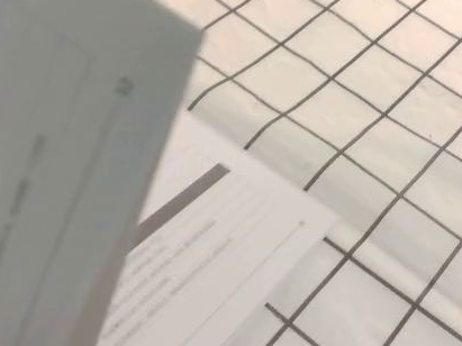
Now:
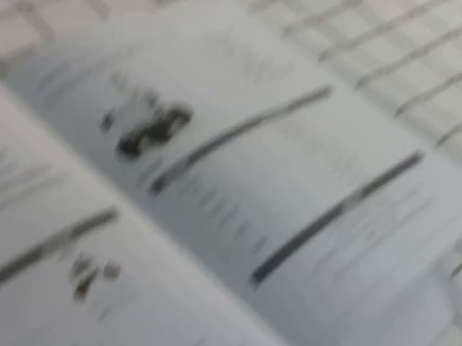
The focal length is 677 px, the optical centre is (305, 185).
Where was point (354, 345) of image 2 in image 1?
out of view
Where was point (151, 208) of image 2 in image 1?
out of view
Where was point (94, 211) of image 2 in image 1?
out of view
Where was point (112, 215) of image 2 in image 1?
out of view
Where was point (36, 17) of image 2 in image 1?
out of view
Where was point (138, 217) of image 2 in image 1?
out of view
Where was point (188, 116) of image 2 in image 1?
out of view
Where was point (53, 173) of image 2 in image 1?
out of view
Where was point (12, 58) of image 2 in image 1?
out of view
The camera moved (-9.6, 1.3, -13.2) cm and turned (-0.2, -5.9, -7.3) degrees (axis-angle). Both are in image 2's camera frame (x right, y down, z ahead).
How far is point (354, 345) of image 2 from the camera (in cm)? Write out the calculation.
Same point in image 1: out of view, so can't triangulate
Depth by eye ≈ 38.6 cm
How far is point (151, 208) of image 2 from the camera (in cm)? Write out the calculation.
Same point in image 1: out of view, so can't triangulate
Depth by eye ≈ 42.1 cm
